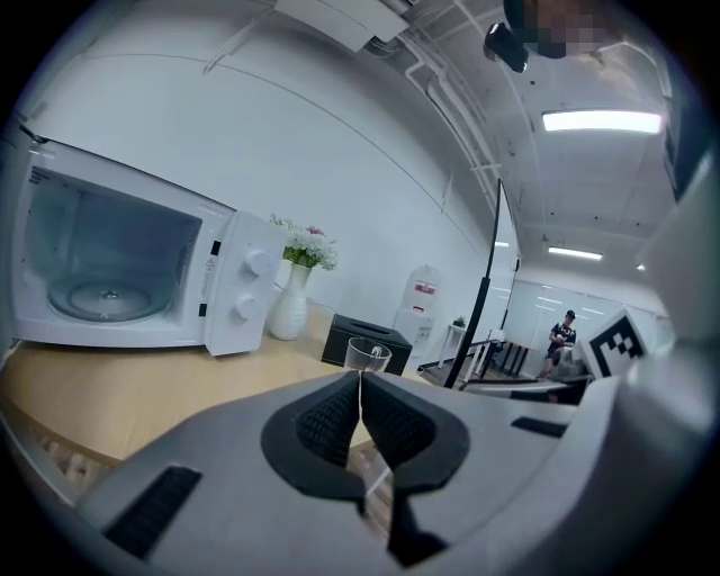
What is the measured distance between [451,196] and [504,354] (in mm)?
3841

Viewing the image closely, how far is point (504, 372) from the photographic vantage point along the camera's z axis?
9.270ft

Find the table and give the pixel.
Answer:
[102,386]

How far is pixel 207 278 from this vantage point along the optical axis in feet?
0.715

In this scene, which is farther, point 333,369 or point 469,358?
point 469,358

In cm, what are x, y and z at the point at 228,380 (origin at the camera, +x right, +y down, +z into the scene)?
(-19.8, 14.5, 20.6)

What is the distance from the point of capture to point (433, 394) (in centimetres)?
6.9

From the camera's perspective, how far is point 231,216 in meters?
0.223

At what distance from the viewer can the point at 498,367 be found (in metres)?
3.097

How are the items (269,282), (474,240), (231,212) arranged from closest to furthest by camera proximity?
(231,212)
(269,282)
(474,240)

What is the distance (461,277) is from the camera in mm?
2499

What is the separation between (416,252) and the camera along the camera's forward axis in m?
1.758

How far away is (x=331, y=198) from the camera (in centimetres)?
113.4

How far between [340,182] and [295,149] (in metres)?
0.399

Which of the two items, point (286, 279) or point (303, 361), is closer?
point (303, 361)

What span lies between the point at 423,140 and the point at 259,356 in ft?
8.240

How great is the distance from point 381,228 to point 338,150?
0.735 m

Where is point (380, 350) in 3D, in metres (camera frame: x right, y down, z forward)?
(0.046, 0.125, 0.323)
